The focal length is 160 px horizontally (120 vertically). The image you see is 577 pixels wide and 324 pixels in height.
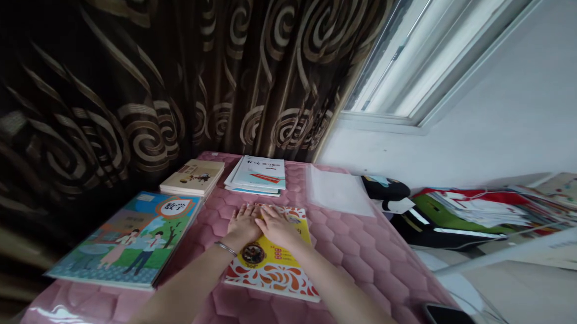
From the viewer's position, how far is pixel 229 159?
2.580 ft

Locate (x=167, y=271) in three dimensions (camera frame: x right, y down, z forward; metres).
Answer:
(-0.242, 0.299, 0.255)

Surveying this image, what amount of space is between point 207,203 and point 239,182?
0.155m

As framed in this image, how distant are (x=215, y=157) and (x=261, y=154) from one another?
10.83 inches

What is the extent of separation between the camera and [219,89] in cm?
66.6

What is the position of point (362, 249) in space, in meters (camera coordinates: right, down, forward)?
(0.187, 0.311, 0.468)

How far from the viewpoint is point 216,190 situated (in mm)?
546

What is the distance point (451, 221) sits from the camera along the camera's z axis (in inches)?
51.08

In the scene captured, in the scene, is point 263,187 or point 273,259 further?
point 263,187

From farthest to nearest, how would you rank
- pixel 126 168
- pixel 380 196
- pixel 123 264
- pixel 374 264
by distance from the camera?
pixel 380 196 > pixel 374 264 > pixel 126 168 > pixel 123 264

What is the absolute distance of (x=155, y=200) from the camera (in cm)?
37.6

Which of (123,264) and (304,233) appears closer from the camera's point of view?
(123,264)

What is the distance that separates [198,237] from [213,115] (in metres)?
0.682

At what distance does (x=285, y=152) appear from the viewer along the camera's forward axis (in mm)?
857

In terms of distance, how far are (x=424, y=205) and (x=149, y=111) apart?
1.791 m

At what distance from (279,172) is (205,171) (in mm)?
334

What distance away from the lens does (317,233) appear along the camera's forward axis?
47.7 centimetres

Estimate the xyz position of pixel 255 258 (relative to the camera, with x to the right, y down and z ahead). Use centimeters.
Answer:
(-7.4, 29.1, 33.7)

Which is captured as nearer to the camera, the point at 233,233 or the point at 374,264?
the point at 233,233

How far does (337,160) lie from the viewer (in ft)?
3.778

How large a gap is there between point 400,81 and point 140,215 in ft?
5.108

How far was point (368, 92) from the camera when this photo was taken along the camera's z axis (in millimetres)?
1467

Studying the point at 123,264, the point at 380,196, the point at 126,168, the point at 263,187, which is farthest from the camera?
the point at 380,196
